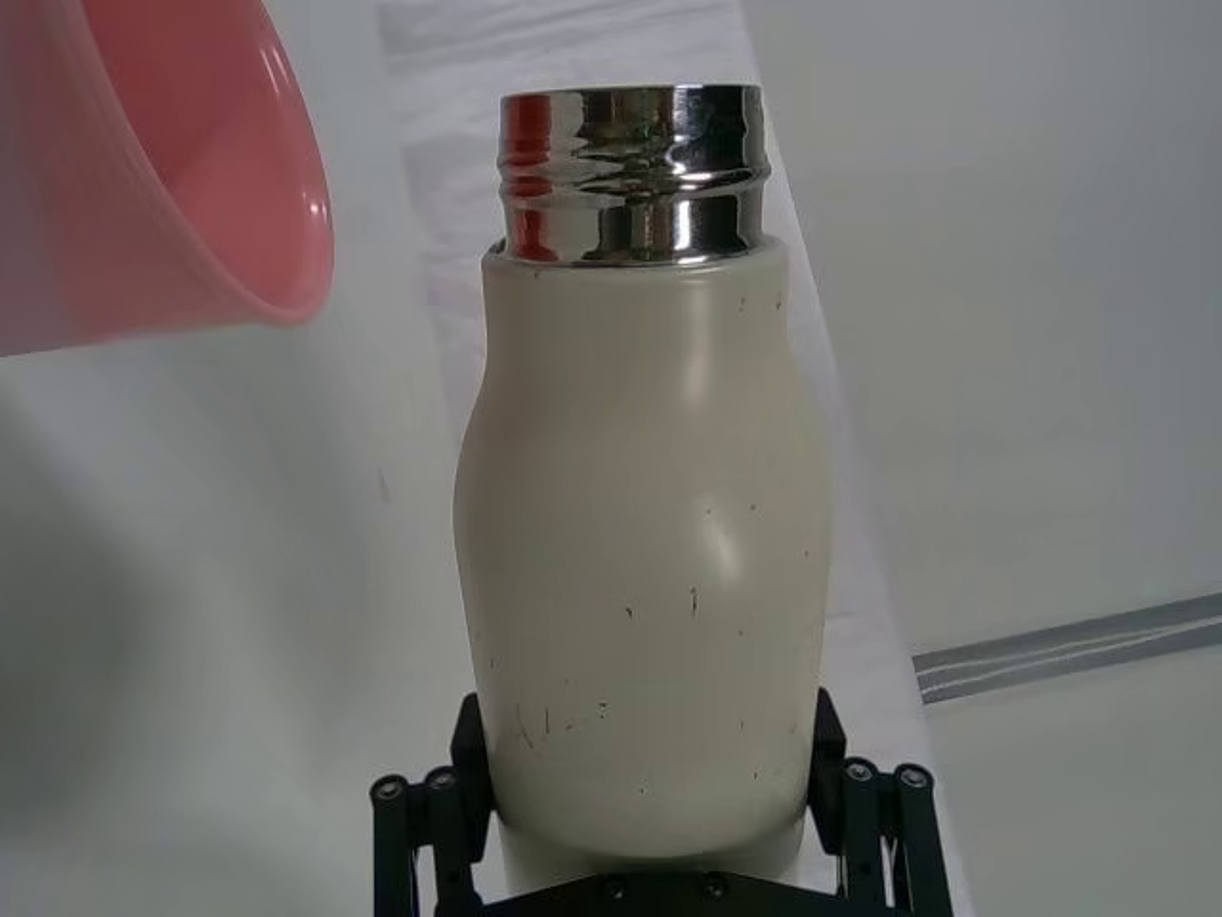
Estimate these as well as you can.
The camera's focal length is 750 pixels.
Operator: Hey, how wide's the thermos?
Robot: 6.5cm.
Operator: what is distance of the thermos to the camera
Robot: 11.7cm.
